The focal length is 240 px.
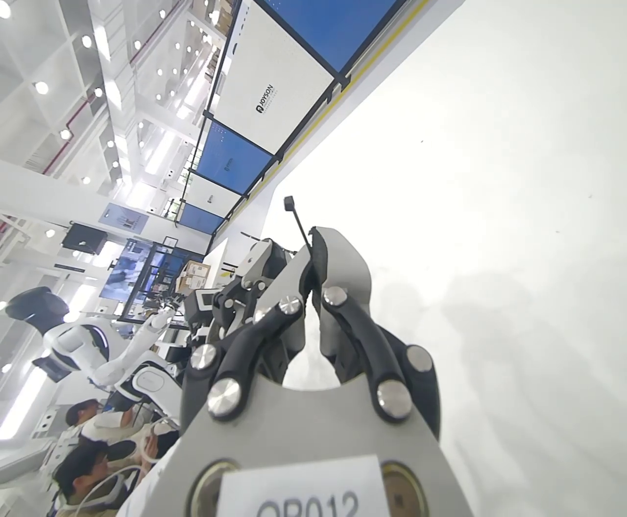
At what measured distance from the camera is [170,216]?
16.025ft

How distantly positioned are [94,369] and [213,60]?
6.23 metres

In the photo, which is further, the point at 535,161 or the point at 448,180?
the point at 448,180

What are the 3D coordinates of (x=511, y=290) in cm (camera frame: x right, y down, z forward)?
(14.7, 3.3, 16.8)

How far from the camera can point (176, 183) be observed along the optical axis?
5.38 meters

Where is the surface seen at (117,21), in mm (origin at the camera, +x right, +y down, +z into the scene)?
(-3532, -3980, 3803)

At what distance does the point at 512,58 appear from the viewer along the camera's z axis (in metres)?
0.23

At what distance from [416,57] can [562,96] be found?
0.26 meters

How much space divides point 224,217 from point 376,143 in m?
4.63

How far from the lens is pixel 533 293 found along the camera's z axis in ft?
0.52

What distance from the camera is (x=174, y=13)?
4636 mm

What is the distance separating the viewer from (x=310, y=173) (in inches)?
22.15

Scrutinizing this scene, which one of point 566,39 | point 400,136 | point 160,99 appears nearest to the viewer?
point 566,39

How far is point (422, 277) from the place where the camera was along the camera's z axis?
9.01 inches

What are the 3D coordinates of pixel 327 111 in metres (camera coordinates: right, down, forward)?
(0.109, -1.346, 2.188)

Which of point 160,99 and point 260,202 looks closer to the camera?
point 260,202

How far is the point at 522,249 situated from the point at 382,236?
142 mm

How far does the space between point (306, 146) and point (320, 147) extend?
6.395 feet

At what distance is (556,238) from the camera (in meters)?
0.16

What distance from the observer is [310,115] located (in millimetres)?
2459

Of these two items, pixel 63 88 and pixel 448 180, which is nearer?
pixel 448 180

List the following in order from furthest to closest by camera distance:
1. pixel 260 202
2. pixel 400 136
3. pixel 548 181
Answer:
pixel 260 202, pixel 400 136, pixel 548 181

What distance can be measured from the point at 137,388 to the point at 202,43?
22.534 feet
